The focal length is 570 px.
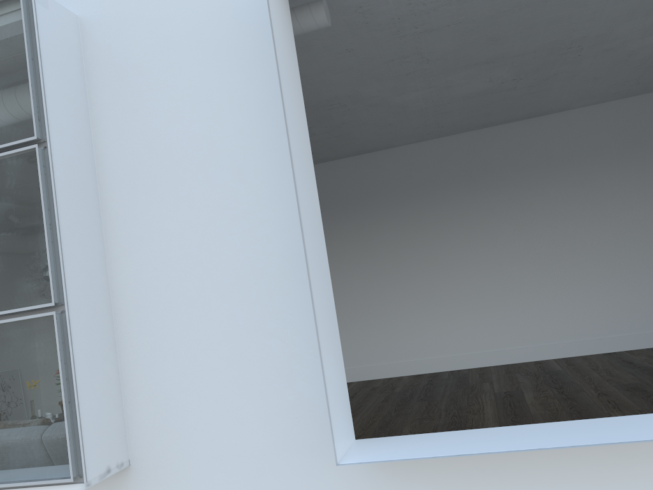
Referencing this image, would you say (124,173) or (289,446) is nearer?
(289,446)

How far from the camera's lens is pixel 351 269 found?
8204 millimetres

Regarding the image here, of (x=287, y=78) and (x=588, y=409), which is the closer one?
(x=287, y=78)

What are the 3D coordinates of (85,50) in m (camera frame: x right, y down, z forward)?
(-1.28, -1.04, 3.02)

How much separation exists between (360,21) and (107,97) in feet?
6.79

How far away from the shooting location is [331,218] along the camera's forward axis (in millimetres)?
8319

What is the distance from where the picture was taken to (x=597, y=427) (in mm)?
2178

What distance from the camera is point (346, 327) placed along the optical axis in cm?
817

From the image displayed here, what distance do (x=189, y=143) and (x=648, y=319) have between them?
663 centimetres

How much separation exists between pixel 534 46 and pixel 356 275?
402 cm

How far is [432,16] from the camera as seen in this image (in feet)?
14.1

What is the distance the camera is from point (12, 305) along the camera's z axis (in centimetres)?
1885

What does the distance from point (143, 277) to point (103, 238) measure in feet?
1.00

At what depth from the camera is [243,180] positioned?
9.01 feet

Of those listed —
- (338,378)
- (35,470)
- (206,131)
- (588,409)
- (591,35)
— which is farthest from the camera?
(35,470)

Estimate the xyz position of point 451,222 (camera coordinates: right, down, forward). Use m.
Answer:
(1.74, -0.32, 7.87)

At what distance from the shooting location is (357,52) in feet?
15.6

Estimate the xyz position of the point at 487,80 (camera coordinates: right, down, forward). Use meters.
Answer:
(1.68, -1.72, 5.90)

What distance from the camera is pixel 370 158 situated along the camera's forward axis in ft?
27.0

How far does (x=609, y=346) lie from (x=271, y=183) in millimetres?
6220

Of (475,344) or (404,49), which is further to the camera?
(475,344)

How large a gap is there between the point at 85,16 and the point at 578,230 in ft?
21.3

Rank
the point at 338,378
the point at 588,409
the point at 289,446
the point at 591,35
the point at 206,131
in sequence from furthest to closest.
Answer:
the point at 591,35, the point at 588,409, the point at 206,131, the point at 289,446, the point at 338,378
